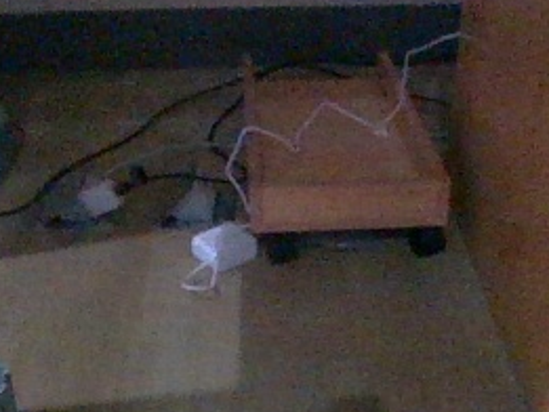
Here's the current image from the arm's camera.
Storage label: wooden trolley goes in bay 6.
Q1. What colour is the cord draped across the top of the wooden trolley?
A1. White

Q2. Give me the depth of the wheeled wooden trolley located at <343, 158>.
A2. Roughly 44.9in.

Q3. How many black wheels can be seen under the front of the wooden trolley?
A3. Two

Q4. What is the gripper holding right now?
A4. Nothing that can be seen

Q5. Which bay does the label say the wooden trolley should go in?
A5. The wooden trolley should go in bay 6.

